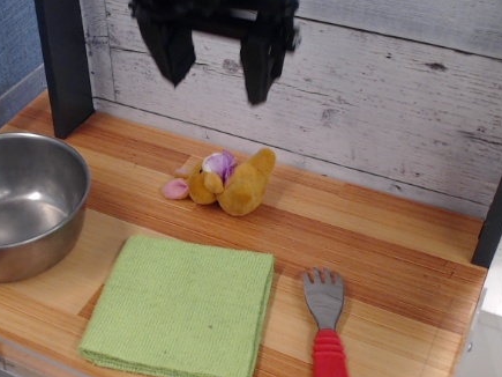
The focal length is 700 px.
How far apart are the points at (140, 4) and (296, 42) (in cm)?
9.0
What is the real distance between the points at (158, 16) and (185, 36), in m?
0.03
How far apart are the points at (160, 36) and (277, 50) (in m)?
0.07
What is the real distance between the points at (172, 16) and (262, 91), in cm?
6.4
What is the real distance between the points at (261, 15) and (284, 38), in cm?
1.7
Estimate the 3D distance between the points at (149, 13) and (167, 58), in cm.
3.0
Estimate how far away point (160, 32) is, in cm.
39.1
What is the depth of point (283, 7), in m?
0.35
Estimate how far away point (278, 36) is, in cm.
36.2
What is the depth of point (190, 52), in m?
0.43
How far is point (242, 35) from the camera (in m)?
0.37
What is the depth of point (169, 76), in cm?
42.1
